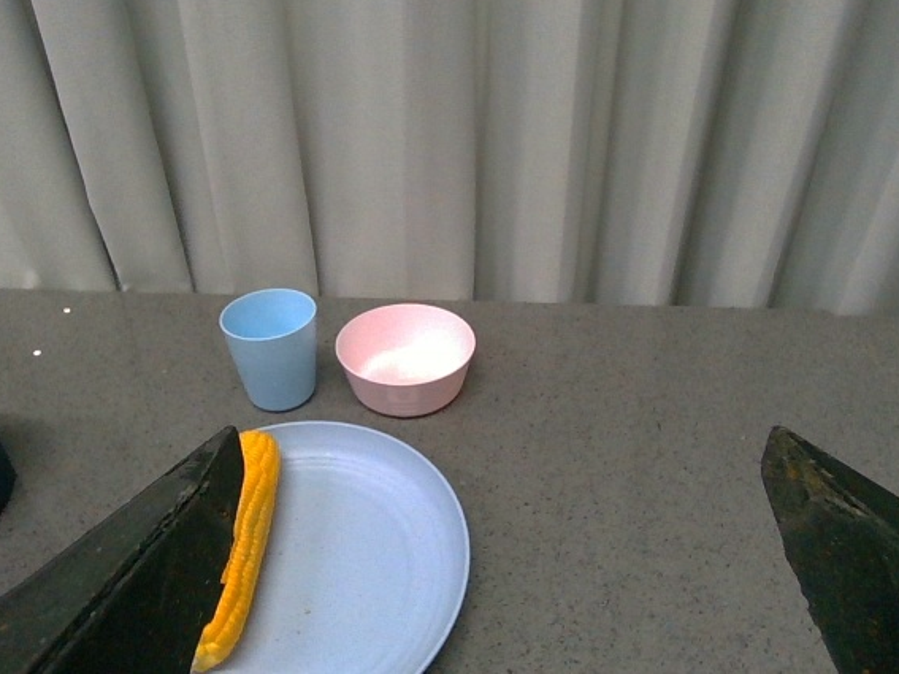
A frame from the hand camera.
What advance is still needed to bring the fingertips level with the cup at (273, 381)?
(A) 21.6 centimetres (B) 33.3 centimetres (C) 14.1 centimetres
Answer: B
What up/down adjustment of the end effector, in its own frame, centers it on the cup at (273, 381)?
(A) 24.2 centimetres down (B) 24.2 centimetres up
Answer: A
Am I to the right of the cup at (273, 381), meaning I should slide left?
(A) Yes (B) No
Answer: A
